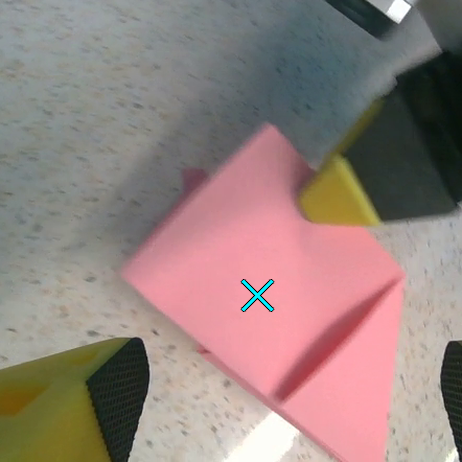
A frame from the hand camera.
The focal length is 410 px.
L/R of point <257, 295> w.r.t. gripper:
left
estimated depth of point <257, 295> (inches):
7.7
